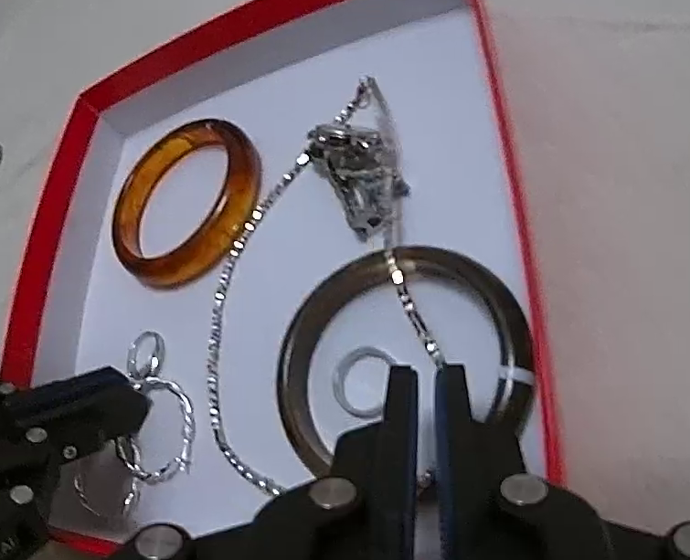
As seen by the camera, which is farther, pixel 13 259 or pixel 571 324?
pixel 13 259

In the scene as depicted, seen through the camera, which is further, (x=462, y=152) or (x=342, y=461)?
(x=462, y=152)

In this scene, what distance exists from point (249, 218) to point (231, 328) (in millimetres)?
43

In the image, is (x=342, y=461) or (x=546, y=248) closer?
(x=342, y=461)

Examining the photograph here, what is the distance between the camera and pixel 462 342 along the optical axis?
0.153 meters

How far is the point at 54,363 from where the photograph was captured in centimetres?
22.3

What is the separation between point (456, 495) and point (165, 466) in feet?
0.441

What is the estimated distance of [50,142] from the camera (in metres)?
0.341

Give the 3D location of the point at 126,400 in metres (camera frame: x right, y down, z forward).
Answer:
(-0.080, 0.045, 0.192)

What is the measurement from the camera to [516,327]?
0.459 ft

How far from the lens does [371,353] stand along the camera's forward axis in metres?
0.165

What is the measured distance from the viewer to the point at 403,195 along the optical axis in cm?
18.3

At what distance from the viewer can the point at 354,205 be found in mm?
188

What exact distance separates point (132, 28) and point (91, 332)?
0.821ft

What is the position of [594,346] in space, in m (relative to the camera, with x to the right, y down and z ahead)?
(0.065, 0.018, 0.137)

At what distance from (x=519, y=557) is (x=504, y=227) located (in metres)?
0.109

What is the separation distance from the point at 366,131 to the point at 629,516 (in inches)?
5.98

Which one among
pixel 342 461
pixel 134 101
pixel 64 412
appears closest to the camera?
pixel 342 461

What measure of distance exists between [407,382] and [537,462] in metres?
0.044

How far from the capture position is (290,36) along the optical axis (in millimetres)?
224

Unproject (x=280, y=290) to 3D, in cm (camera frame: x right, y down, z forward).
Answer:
(-2.2, 0.4, 19.3)

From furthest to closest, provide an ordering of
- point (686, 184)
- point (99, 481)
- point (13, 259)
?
point (13, 259)
point (99, 481)
point (686, 184)

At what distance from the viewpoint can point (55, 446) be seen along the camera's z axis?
0.162 meters
